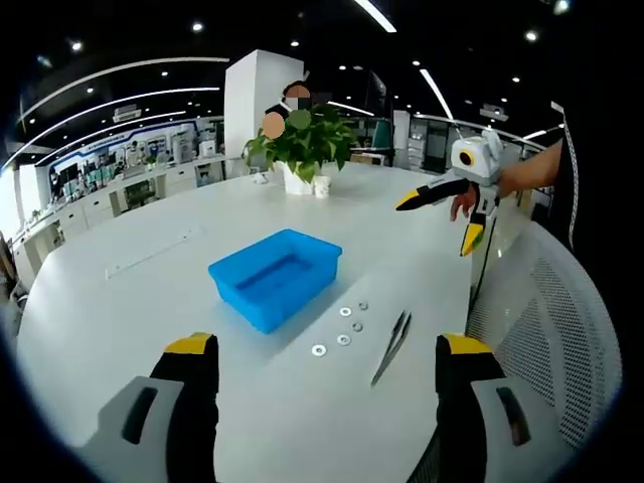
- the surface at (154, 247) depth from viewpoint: 15.7 in
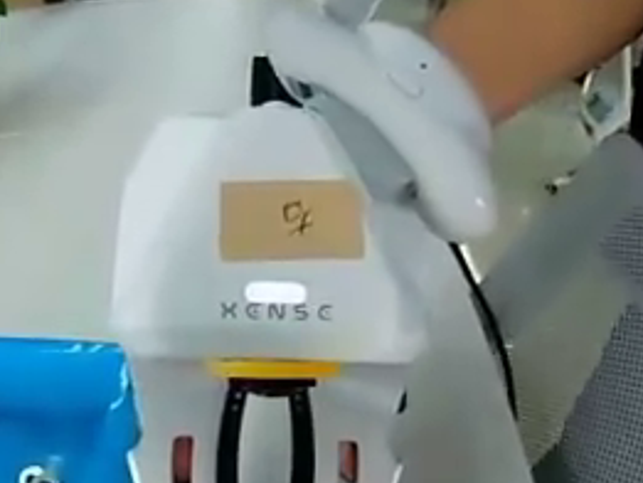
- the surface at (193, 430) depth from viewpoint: 5.7 in
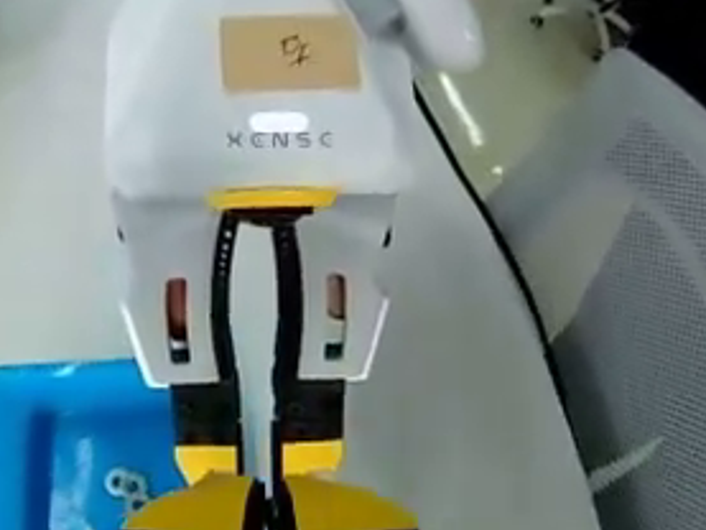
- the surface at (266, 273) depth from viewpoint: 13.7 in
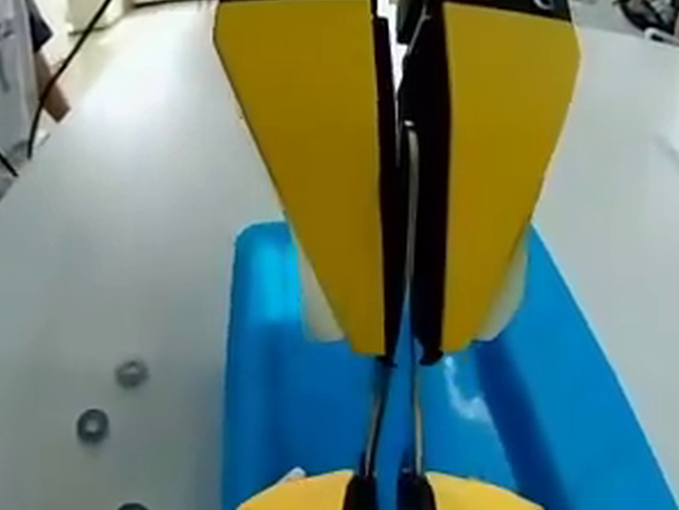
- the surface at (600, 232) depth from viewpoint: 10.7 in
